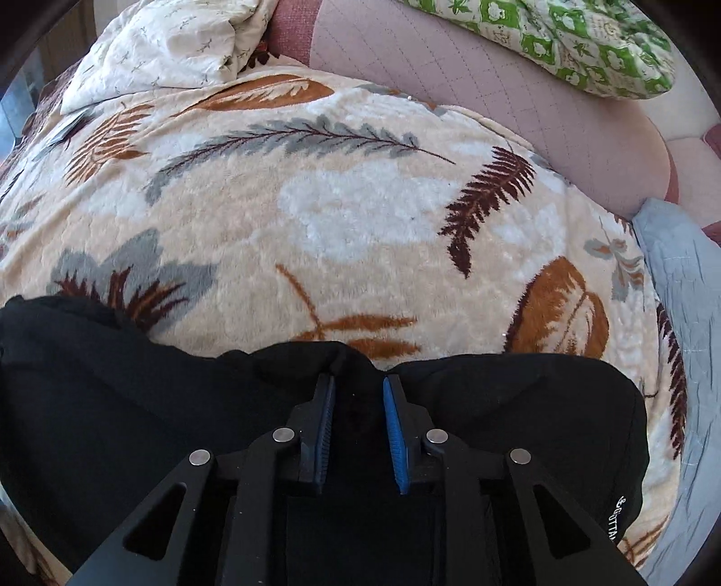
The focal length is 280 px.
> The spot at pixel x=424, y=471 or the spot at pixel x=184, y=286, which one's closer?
the spot at pixel x=424, y=471
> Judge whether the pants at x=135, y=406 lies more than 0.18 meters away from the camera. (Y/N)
N
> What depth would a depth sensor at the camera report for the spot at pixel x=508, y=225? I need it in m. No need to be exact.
0.19 meters
